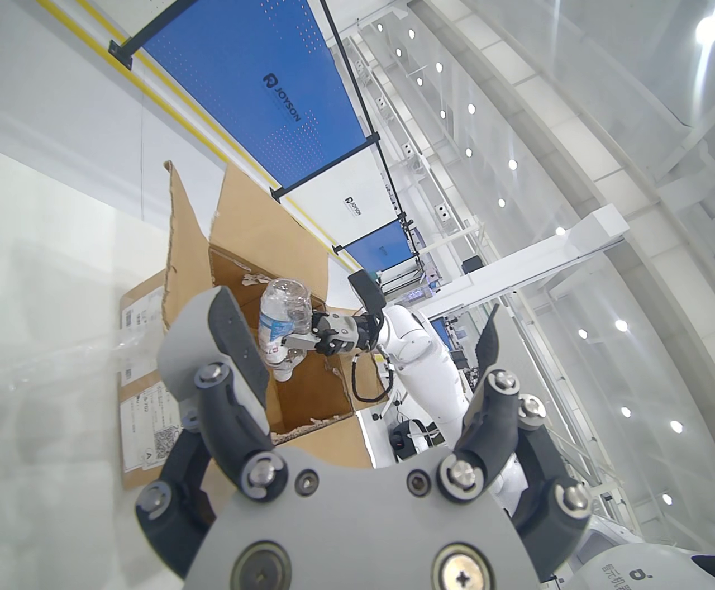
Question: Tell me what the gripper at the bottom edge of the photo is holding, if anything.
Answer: Nothing; its fingers are open.

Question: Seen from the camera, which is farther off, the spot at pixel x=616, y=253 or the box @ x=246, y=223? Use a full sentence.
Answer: Between the spot at pixel x=616, y=253 and the box @ x=246, y=223, the greater distance from the camera belongs to the spot at pixel x=616, y=253.

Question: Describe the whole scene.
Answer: A wrist camera looks past its own open gripper fingers toward an open cardboard box in a large, bright white indoor space. Another white robot arm reaches in with a dark gripper at a clear plastic bottle by the box. Blue and white panels with a JOYSON logo stand behind, and many small lights dot the ceiling.

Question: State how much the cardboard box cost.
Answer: Can't tell from the photo.

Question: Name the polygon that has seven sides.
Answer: A polygon with seven sides is called a heptagon.

